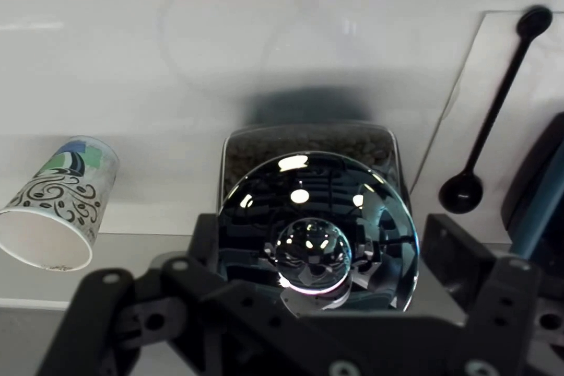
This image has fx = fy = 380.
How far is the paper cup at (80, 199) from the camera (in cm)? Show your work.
True size ≈ 13.1 cm
Edges: (20, 260), (118, 161)
Size in the image = √((118 - 20)² + (260 - 161)²) = 139 px
Depth = focal length × true size / size in the image = 380 × 13.1 / 139 = 35.8 cm
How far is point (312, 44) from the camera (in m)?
0.300
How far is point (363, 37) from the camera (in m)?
0.293
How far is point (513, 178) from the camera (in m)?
0.375
